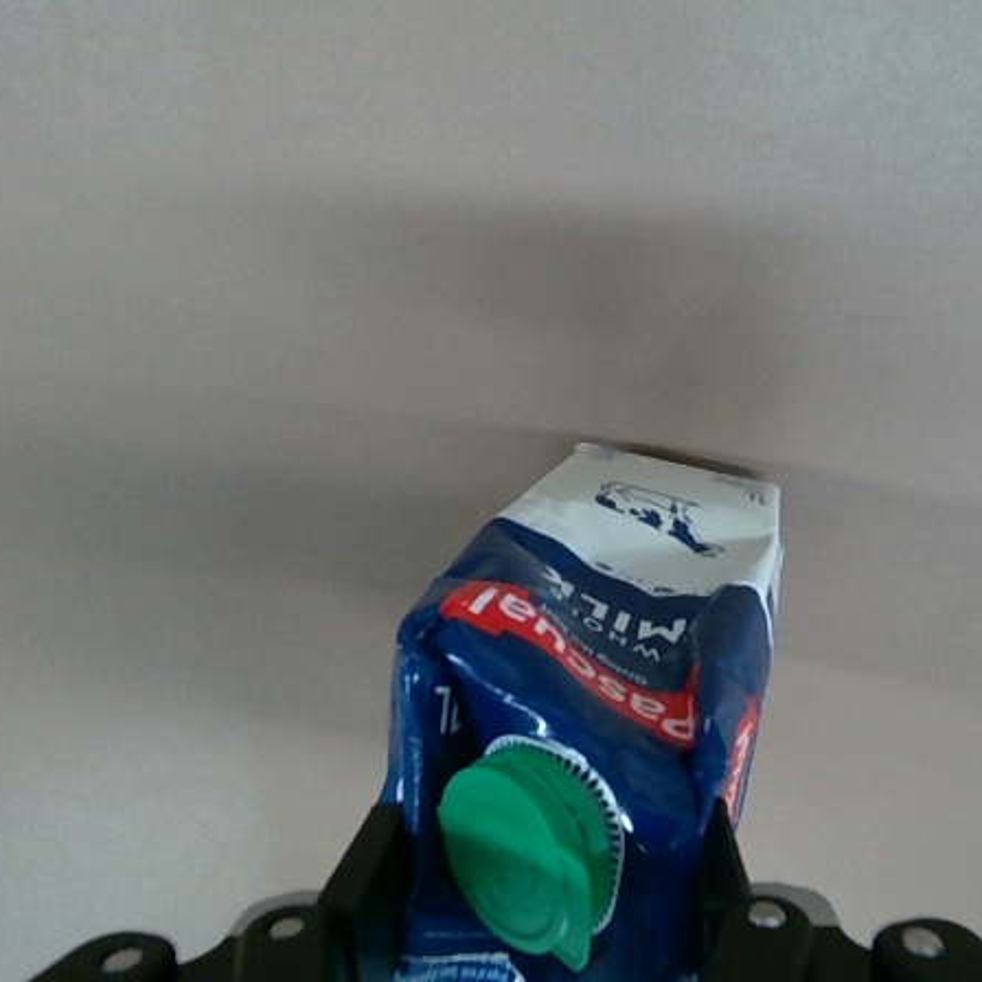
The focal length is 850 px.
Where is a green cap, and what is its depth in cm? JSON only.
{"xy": [527, 849], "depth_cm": 13.0}
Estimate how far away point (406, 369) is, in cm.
32.6
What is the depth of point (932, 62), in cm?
25.8
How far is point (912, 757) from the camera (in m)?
0.359
